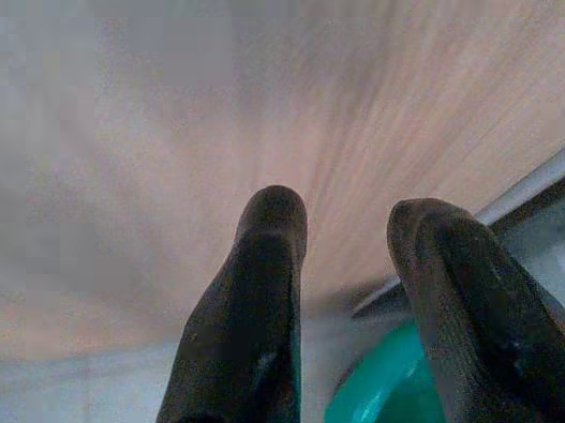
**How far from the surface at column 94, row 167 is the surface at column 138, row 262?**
approx. 4.9 inches

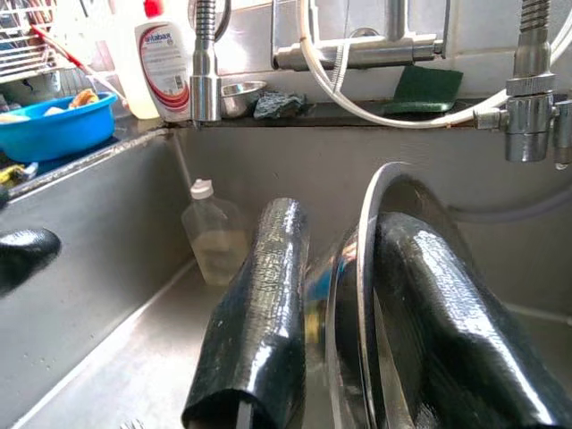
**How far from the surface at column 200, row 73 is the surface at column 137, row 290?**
approx. 13.6 inches

